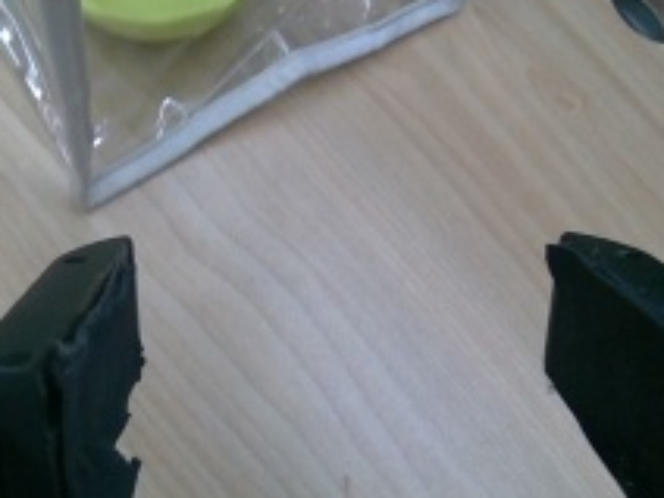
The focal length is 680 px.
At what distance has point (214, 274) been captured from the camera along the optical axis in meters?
0.239

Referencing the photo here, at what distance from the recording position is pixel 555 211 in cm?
29.8

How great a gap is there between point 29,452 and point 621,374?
0.067 m

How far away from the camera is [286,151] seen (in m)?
0.265

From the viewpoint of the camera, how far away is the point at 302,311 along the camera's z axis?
24.5 cm

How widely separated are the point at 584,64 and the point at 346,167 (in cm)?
14.5

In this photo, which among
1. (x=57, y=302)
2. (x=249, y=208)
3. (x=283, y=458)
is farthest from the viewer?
(x=249, y=208)

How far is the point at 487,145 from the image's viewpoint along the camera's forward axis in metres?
0.298

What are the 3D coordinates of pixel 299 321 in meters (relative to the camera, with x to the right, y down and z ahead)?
(-0.012, 0.026, 0.243)

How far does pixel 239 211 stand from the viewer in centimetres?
25.0

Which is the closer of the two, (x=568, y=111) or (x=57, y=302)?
(x=57, y=302)

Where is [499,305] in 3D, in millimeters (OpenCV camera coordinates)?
(65, 22, 273)

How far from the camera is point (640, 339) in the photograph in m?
0.080

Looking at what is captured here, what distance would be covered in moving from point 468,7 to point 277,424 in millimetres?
214

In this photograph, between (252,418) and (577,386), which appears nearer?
(577,386)

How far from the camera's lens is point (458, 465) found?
24.4 cm

